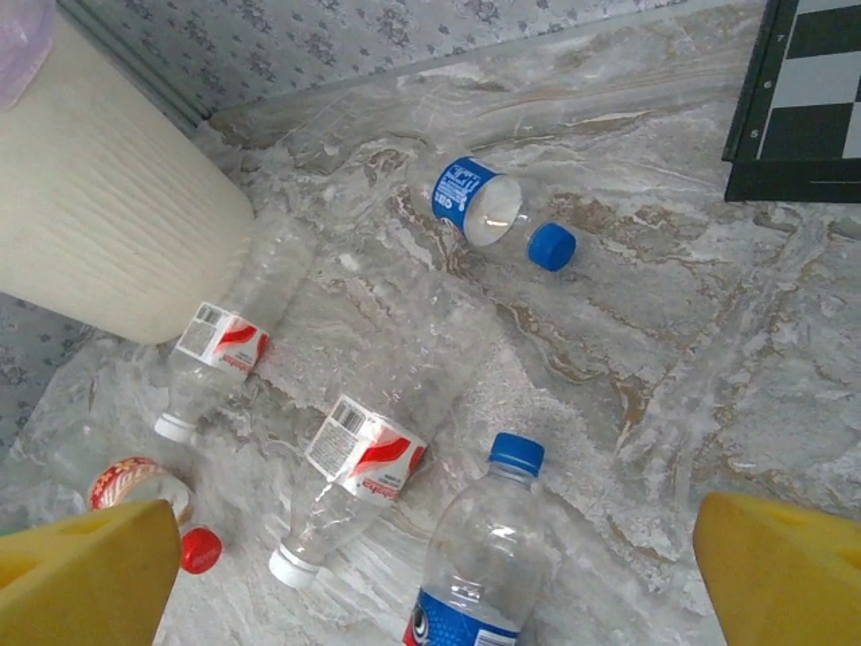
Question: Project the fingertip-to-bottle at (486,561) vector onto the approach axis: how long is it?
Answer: 5.0 inches.

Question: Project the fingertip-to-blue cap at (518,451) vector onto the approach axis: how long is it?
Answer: 6.6 inches.

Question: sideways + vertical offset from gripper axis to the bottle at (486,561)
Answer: 1.1 inches right and 6.3 inches down.

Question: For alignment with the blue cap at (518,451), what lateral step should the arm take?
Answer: 1.9 inches right, approximately.

